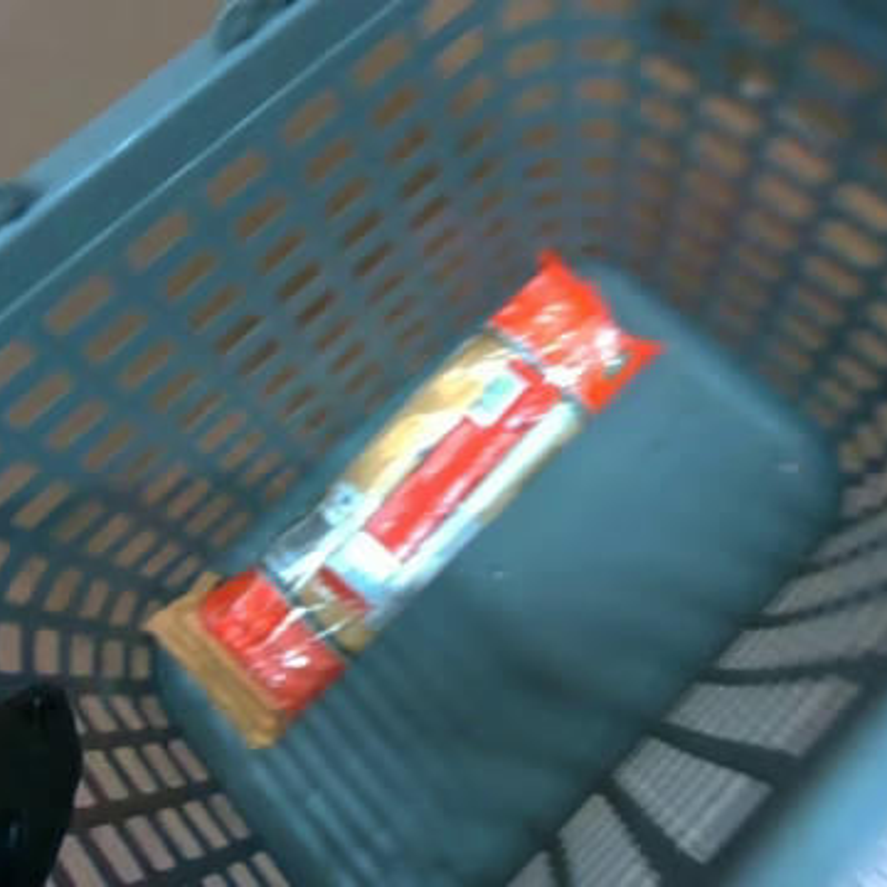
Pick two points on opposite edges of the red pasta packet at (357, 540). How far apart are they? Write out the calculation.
Physical size ~ 30.0 cm
Edge pixels: (206, 686), (604, 304)
Size in pixels = sqrt((604 - 206)**2 + (686 - 304)**2) = 552 px
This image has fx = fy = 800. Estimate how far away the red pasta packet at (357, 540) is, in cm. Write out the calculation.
Depth = focal length * physical size / size in pixels = 800 * 30.0 / 552 = 43.5 cm
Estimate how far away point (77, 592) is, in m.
0.378
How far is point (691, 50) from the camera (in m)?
0.328
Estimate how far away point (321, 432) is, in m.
0.446
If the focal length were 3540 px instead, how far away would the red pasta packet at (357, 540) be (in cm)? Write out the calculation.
Depth = focal length * physical size / size in pixels = 3540 * 30.0 / 552 = 192.4 cm
